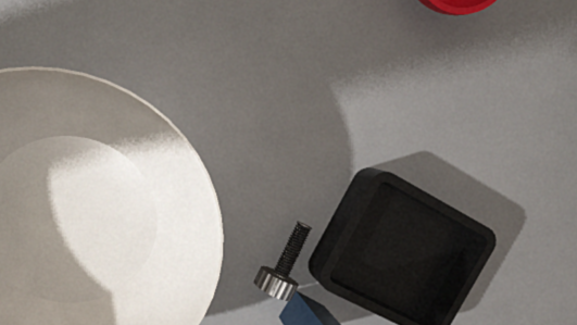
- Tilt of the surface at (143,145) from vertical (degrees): 46
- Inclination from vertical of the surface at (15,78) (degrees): 10
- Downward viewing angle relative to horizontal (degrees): 74
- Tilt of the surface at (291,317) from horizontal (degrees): 90
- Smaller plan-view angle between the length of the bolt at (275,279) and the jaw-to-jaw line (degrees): 65
